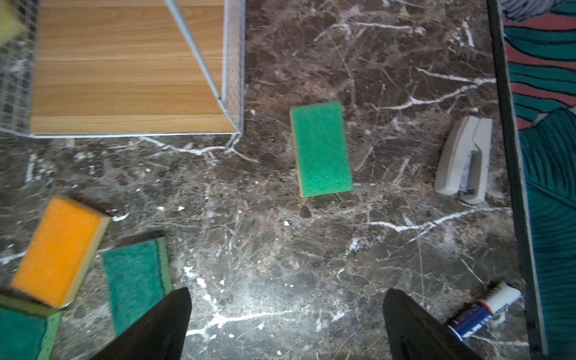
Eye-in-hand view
In the approach direction, what's the distance between the fingertips and the yellow sponge at (70, 229) (cm)?
14.7 cm
Is the green sponge at (321, 148) left or right of the gripper, and by how much (cm)?
right by 4.7 cm
Find the gripper-frame vertical offset from the pointing axis to the green sponge at (321, 148). Report lengths in cm.
up by 0.7 cm
how far sideways is the yellow sponge at (70, 229) from the tool tip
Report lengths in cm.
left by 28.3 cm
For this image, determine the depth of the green sponge at (321, 148). Report lengths in cm.
27.5 cm
